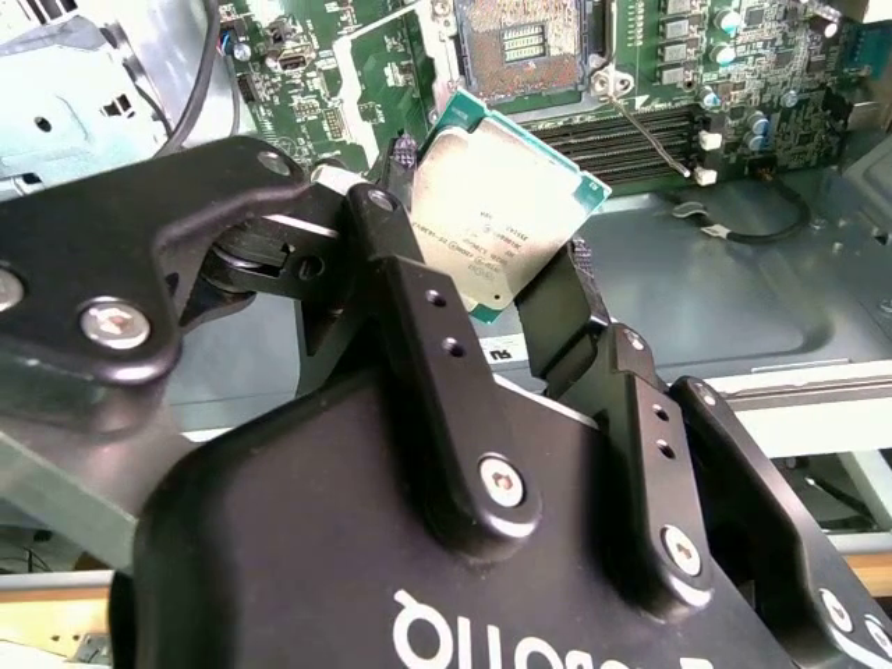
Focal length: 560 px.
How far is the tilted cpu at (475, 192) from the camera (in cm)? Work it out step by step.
True size: about 4.6 cm
Opposite edges: (423, 145), (549, 259)
Size in the image = sqrt((549 - 423)^2 + (259 - 145)^2) = 170 px
Distance from the camera = focal length * true size / size in the image = 560 * 4.6 / 170 = 15.2 cm
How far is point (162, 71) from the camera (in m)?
0.29
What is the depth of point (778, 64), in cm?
26.2
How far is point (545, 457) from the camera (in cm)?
8.6
